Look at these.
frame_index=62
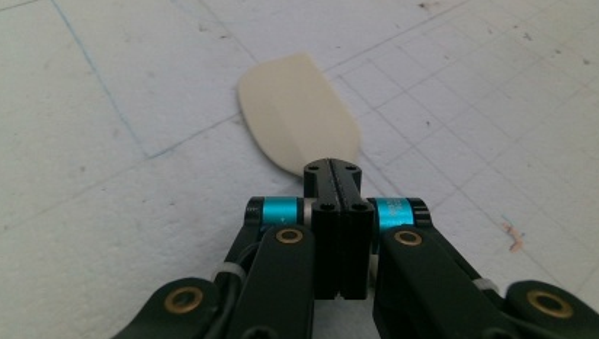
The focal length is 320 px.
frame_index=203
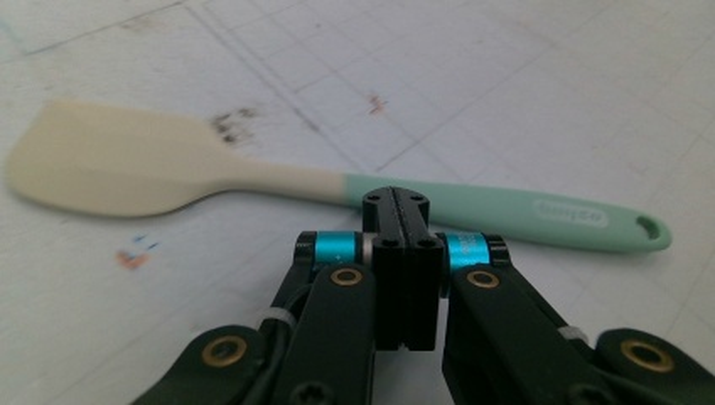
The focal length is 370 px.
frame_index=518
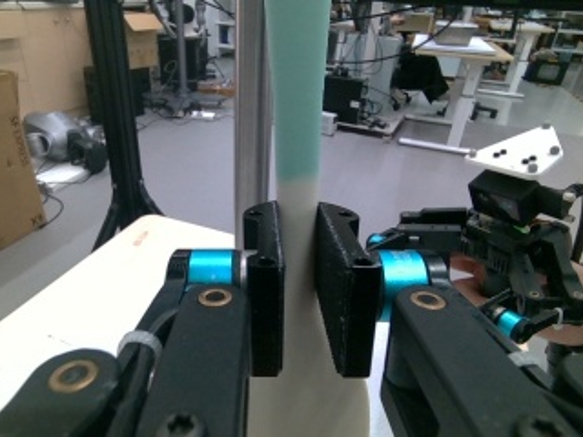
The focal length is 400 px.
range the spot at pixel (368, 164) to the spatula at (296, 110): 267.5 cm
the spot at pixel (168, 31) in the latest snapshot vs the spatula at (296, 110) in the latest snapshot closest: the spatula at (296, 110) in the latest snapshot
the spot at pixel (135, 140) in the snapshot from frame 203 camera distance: 12.5 cm
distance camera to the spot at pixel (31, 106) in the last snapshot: 260.1 cm
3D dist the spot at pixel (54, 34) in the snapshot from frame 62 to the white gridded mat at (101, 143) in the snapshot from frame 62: 7.7 cm
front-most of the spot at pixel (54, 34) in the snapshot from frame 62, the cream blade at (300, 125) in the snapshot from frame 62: the cream blade at (300, 125) in the snapshot from frame 62
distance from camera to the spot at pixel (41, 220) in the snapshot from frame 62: 10.6 cm
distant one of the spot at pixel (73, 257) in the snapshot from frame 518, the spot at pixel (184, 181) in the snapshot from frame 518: the spot at pixel (184, 181) in the snapshot from frame 518
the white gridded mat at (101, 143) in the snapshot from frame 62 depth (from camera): 12.3 cm
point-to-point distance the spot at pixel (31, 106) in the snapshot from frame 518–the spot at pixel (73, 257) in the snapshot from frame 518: 167.3 cm
